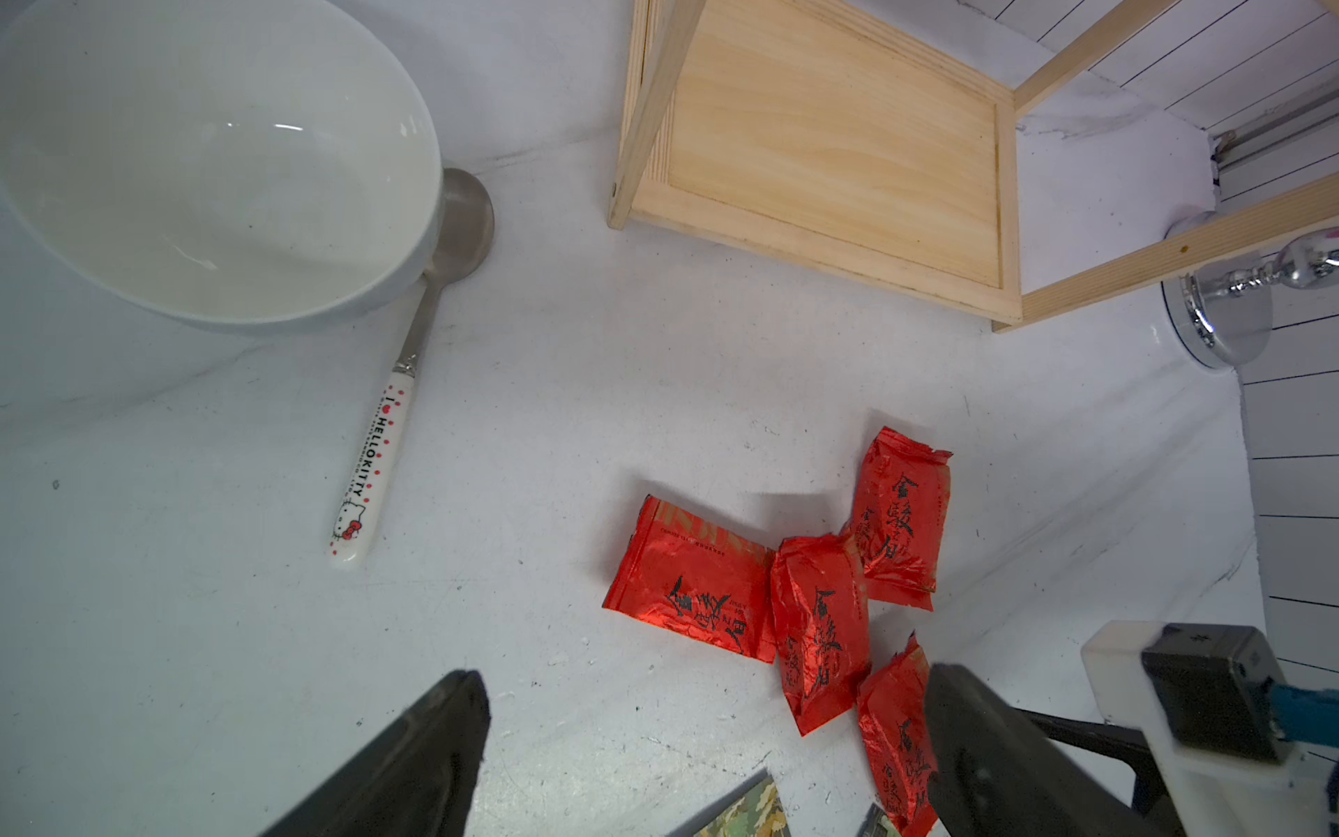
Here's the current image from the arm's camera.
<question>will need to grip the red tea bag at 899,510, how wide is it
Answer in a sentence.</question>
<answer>It measures about 5.3 cm.</answer>
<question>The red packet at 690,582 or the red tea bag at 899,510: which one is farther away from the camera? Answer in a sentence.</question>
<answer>My answer is the red tea bag.</answer>
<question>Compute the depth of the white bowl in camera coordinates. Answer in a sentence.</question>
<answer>The camera is 19.4 cm from the white bowl.</answer>
